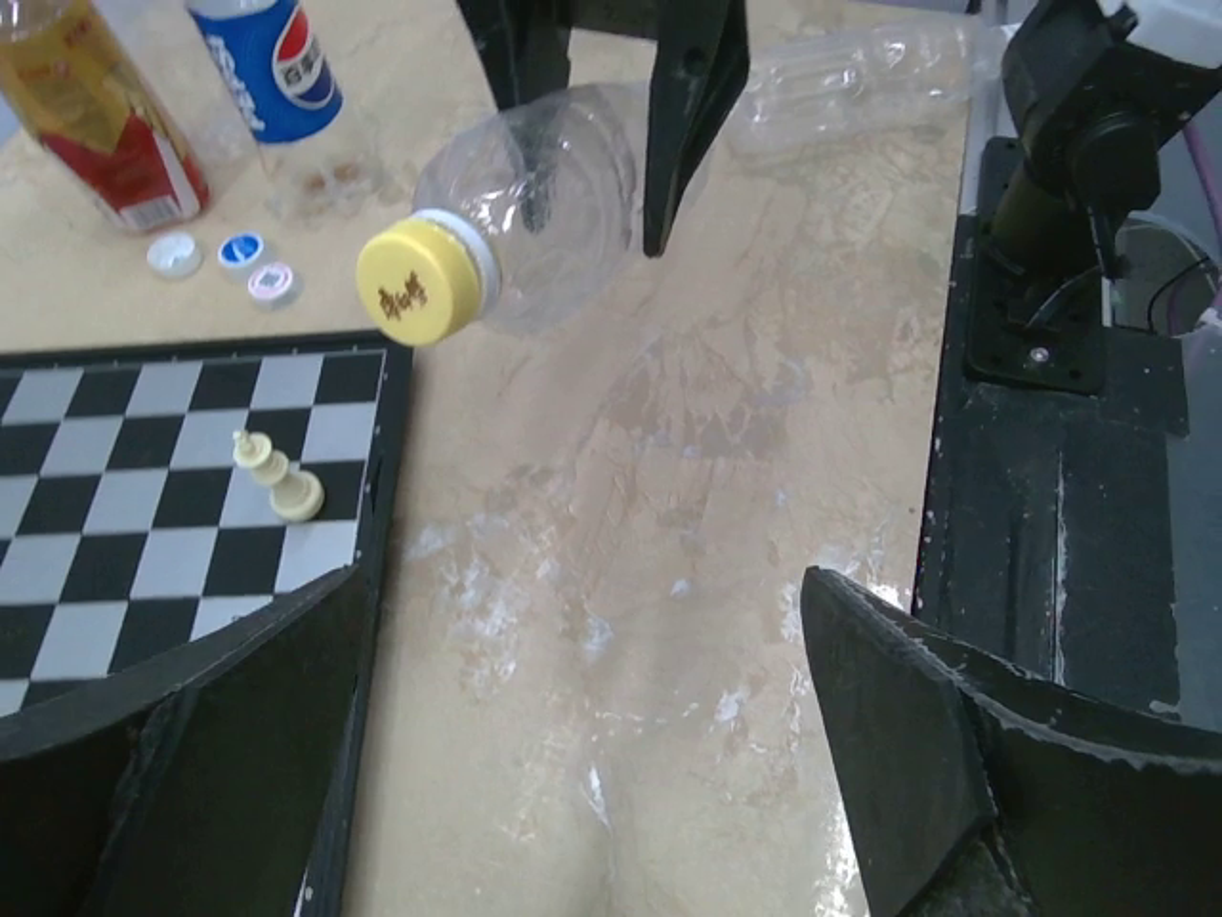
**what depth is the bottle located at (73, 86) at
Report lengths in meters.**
Its depth is about 0.421 m.

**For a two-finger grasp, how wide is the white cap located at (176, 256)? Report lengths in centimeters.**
About 3.1 cm across.

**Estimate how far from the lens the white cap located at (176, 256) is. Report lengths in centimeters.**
It's 48.1 cm away.

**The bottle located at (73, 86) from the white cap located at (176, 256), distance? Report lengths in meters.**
Looks like 0.103 m.

